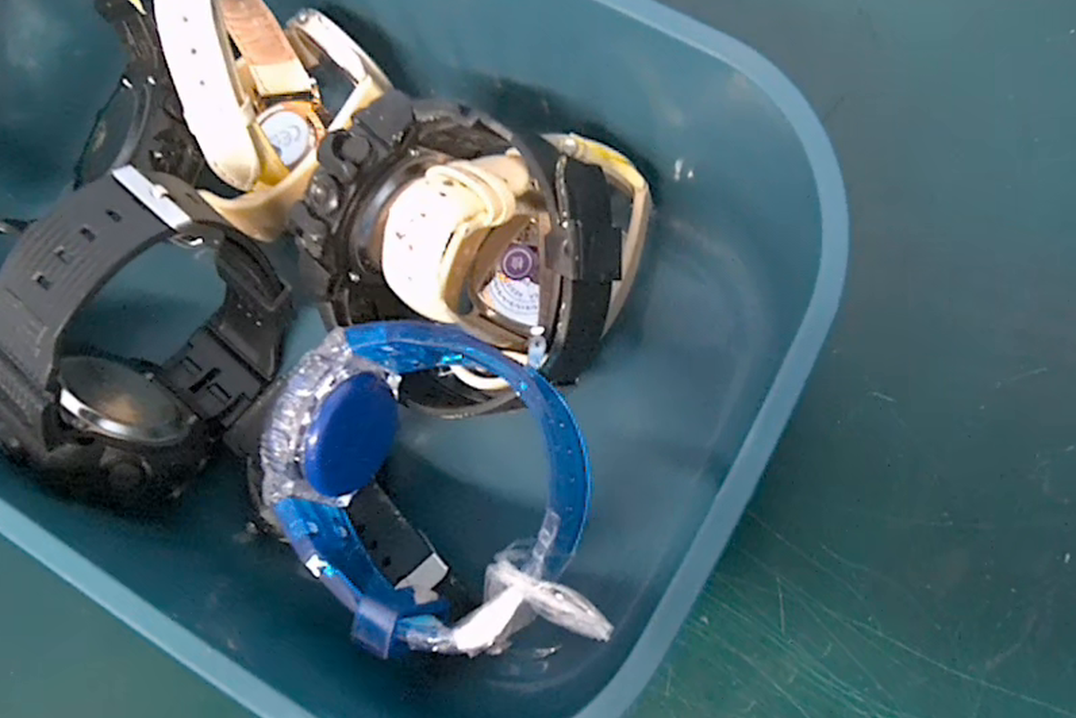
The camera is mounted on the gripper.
<question>Would swinging the camera right bring the translucent blue plastic watch closer to the middle of the image?</question>
<answer>No</answer>
<question>If the translucent blue plastic watch were nudged toward the picture's centre line, which way would it travel, left or right?</question>
<answer>Right</answer>
